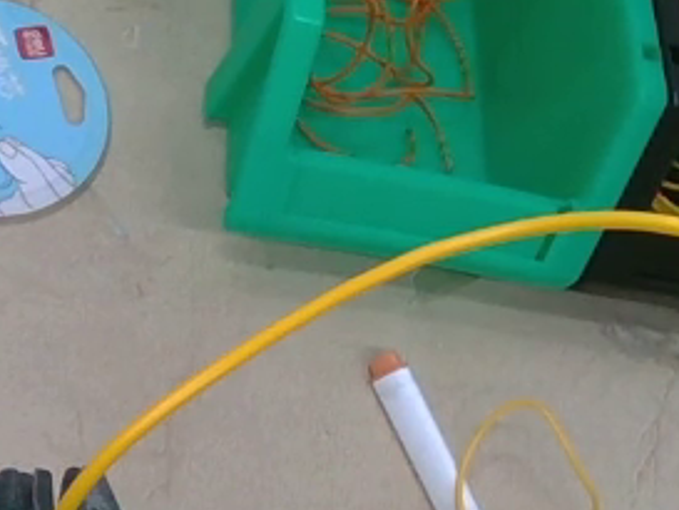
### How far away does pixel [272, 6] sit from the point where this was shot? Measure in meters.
0.311 m

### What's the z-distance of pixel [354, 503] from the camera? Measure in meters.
0.334 m

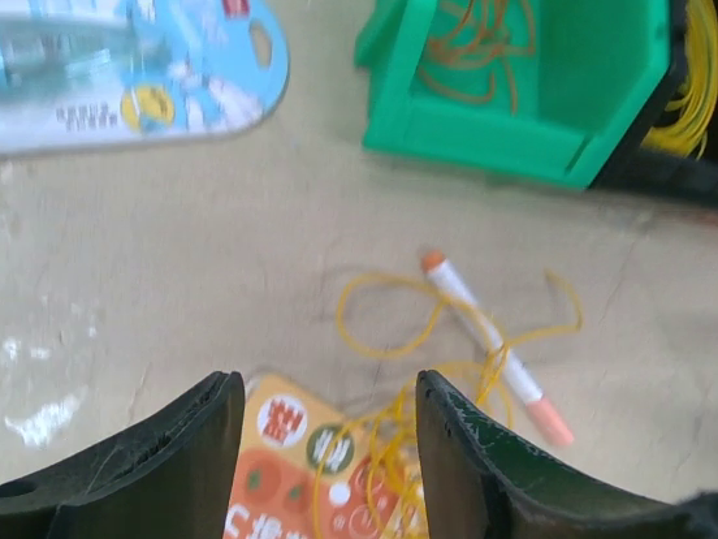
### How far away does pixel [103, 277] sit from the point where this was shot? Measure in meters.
0.233 m

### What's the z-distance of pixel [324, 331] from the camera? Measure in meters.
0.261 m

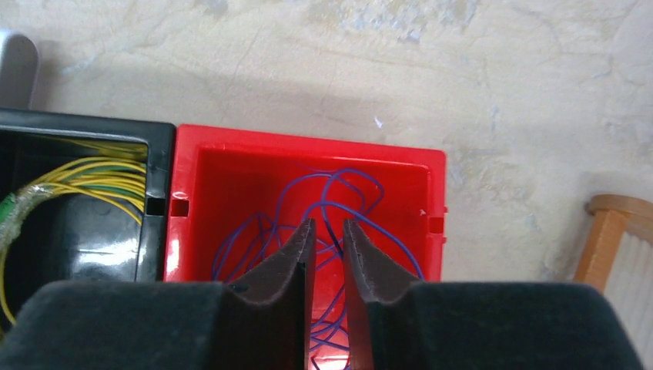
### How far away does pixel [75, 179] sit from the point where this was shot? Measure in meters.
0.184 m

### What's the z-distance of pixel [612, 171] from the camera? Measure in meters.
0.261 m

